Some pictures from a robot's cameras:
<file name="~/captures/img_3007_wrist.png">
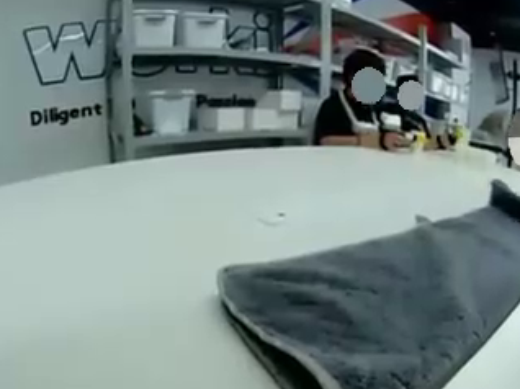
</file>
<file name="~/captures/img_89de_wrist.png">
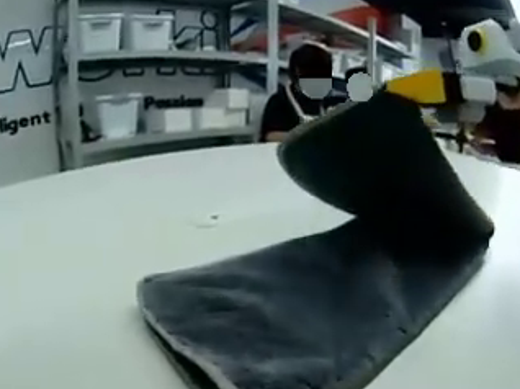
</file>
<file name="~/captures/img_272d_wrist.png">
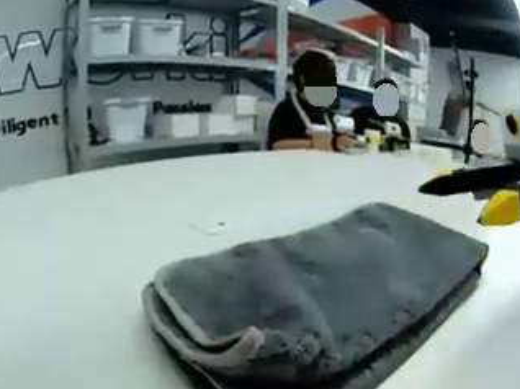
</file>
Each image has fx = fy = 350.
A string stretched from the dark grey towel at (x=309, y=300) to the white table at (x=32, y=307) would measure 0.24 m.
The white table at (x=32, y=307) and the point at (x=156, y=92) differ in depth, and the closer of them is the white table at (x=32, y=307).
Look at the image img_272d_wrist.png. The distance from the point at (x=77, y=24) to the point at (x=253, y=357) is 2.60 m.
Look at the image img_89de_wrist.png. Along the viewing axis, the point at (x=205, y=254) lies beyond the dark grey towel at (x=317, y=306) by 0.11 m.
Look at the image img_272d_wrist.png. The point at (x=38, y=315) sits 0.24 m from the camera.
